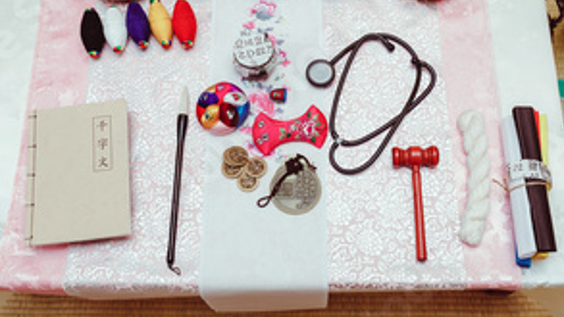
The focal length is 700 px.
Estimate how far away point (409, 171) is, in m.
1.26
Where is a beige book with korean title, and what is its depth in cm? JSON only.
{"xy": [77, 173], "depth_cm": 127.1}
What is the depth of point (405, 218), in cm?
123.4
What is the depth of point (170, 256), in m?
1.20
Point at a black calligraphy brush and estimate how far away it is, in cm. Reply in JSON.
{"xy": [178, 181], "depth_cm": 125.1}
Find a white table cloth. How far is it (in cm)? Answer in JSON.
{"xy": [347, 229], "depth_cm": 123.1}
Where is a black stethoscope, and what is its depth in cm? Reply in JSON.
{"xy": [393, 123], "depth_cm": 128.7}
